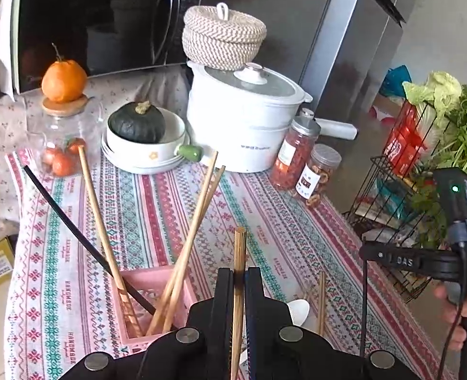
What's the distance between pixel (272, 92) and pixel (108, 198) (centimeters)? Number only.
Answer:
35.7
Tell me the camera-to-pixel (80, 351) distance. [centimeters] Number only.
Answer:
26.5
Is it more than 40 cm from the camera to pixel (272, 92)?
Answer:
yes
